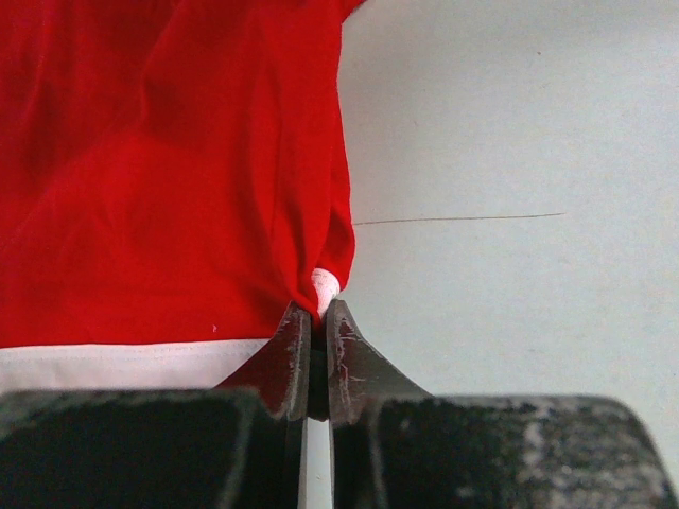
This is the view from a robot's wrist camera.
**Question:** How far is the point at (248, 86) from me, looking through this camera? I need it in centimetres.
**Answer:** about 15.1 centimetres

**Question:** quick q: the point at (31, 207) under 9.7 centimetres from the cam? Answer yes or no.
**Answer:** no

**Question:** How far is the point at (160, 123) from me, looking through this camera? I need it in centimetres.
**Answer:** about 15.9 centimetres

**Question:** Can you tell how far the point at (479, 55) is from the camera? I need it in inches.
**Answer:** about 5.9 inches

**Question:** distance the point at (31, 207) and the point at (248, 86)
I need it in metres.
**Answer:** about 0.103 metres

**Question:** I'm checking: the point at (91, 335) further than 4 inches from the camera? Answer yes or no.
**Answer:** yes

